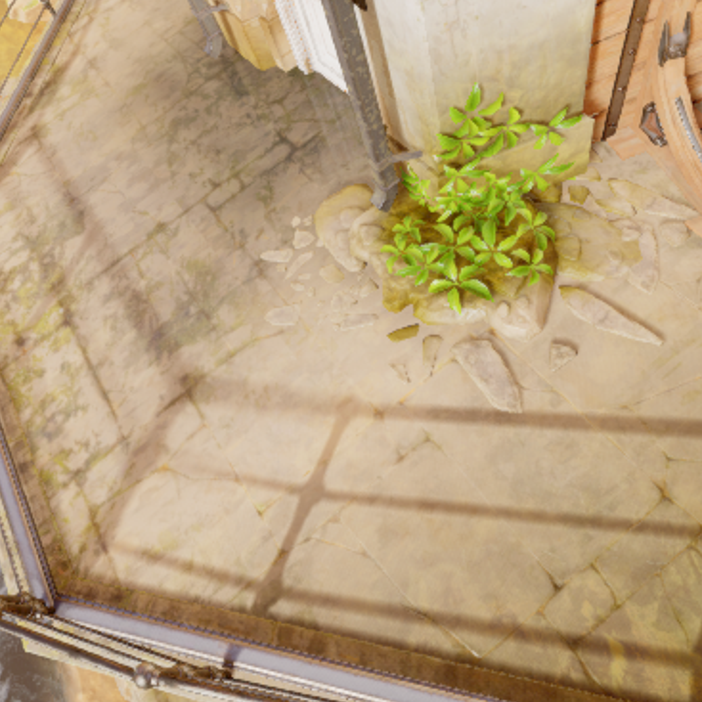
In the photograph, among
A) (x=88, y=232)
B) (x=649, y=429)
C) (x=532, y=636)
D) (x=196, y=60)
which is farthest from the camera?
(x=196, y=60)

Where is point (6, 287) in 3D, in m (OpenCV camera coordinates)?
(-3.23, -0.60, 5.39)

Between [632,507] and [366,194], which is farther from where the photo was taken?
[366,194]

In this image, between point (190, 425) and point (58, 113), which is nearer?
point (190, 425)

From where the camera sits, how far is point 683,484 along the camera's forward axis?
3692 mm

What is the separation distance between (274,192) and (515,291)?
87.9 inches

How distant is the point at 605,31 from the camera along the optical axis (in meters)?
3.70

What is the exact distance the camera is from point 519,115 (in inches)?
149

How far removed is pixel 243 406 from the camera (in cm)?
442

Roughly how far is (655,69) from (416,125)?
1.62 m

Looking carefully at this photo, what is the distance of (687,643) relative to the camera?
11.3 feet

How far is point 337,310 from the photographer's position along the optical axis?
4548 millimetres

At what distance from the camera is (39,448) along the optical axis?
4.64 metres

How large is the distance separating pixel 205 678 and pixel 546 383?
2.52 m

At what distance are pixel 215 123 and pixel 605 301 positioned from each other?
3825mm

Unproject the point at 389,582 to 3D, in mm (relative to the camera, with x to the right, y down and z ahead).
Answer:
(188, 1287, 3803)

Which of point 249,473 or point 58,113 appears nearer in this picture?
point 249,473

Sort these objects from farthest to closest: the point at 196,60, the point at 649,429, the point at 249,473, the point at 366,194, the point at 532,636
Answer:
the point at 196,60, the point at 366,194, the point at 249,473, the point at 649,429, the point at 532,636

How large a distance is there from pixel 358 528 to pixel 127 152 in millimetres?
4244

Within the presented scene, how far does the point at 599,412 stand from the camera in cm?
392

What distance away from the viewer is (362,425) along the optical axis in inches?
165

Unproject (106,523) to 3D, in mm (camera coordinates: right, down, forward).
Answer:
(-1714, 1157, 4298)

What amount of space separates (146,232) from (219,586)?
300 cm
